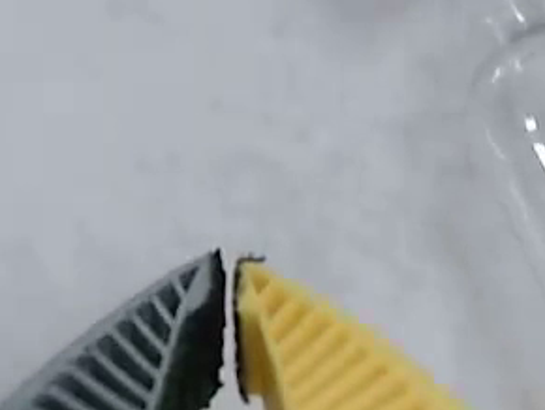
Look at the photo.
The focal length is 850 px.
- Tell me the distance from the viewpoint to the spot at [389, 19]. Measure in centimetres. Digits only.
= 25.6
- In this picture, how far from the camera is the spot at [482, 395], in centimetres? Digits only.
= 20.8
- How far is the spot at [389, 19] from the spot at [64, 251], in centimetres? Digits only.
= 12.3
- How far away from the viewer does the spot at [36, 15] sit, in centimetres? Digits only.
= 30.8
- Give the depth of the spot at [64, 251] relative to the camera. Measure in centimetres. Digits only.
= 26.4
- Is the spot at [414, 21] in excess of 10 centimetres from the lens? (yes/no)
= Yes
